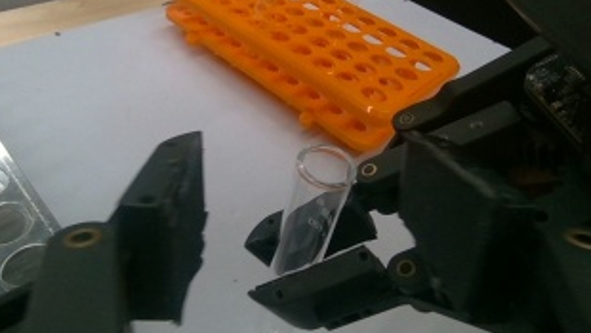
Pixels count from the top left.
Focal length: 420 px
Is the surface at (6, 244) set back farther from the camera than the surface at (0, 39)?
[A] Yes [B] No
B
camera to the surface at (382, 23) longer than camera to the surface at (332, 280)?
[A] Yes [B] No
A
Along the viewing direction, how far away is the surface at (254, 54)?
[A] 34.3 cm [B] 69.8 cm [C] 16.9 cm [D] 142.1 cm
A
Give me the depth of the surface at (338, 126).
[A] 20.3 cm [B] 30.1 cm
B
